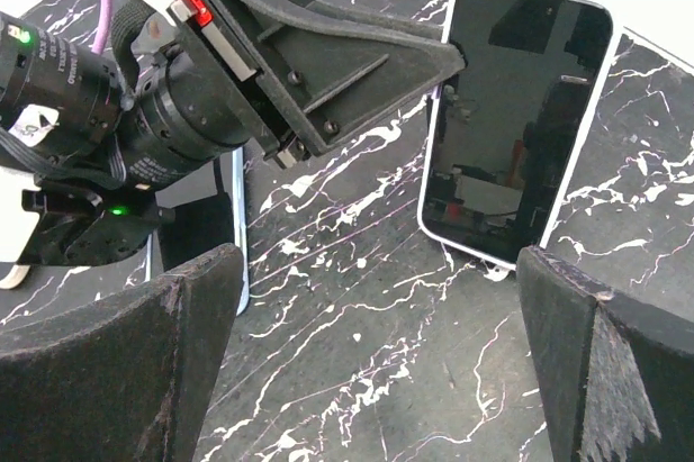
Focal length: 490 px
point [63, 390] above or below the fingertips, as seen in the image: Below
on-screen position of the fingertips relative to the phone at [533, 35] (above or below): Below
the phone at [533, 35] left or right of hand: Right
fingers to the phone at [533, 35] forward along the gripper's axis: 111 millimetres
